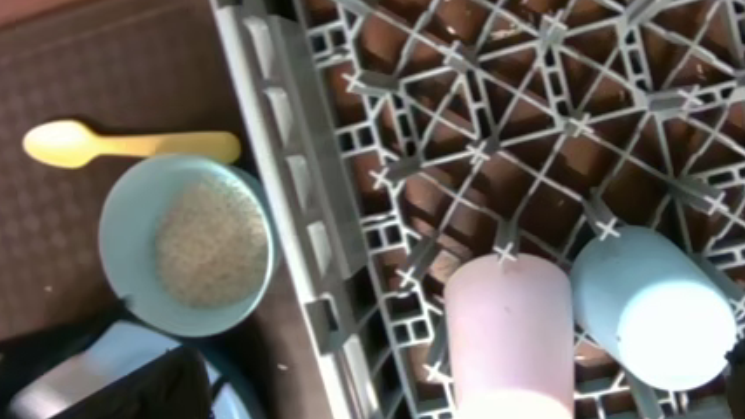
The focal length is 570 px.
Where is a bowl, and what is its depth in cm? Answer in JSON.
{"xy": [150, 185], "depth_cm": 37.5}
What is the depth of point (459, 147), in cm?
37.2
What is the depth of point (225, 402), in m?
0.42
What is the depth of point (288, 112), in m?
0.33
